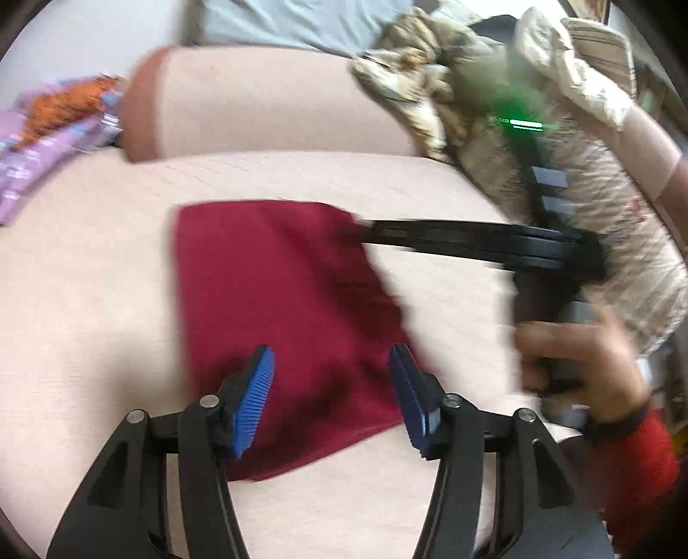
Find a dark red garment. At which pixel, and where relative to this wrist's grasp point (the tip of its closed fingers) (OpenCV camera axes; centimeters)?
[283,310], offset (-3.8, -1.2, 7.9)

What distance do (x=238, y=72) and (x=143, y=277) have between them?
417 mm

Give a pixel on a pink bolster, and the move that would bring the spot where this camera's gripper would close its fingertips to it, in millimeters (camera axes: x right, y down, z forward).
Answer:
[267,99], offset (-123, -386, 281)

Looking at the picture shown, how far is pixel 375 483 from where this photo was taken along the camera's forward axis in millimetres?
172

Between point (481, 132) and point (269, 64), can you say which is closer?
point (269, 64)

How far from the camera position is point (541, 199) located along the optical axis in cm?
10.7

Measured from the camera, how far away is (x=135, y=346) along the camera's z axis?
19.1 cm

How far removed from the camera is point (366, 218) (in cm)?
38.7

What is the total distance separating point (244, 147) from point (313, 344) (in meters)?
0.438

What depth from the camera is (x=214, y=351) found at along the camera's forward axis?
0.171m

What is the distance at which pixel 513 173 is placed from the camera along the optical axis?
499 millimetres

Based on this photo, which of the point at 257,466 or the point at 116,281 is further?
the point at 116,281

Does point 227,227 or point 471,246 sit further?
point 227,227

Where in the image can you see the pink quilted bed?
(86,310)

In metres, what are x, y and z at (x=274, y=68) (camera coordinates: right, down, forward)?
(-0.115, -0.427, 0.393)

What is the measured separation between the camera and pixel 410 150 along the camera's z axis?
24.21 inches

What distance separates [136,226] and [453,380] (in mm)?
427

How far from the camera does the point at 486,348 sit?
291 mm

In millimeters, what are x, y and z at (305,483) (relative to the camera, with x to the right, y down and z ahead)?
(-20, 156, 162)
